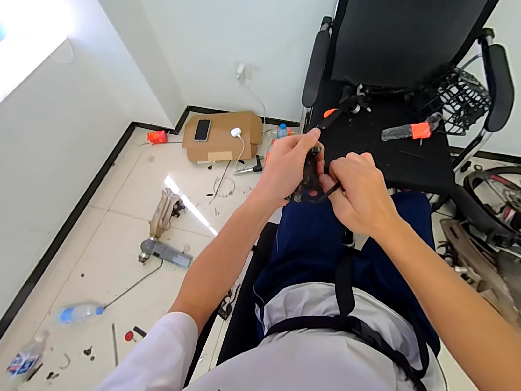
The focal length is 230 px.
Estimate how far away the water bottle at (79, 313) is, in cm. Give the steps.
Edges: (58, 317), (105, 308)
True size across the line of sight ≈ 20.5 cm
Size in the image = √((105 - 58)² + (317 - 308)²) = 48 px
Distance = focal length · true size / size in the image = 230 · 20.5 / 48 = 98.2 cm
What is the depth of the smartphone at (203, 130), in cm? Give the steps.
Edges: (204, 119), (199, 141)
True size across the line of sight ≈ 13.4 cm
Size in the image = √((204 - 199)² + (141 - 119)²) = 23 px
Distance = focal length · true size / size in the image = 230 · 13.4 / 23 = 134.0 cm
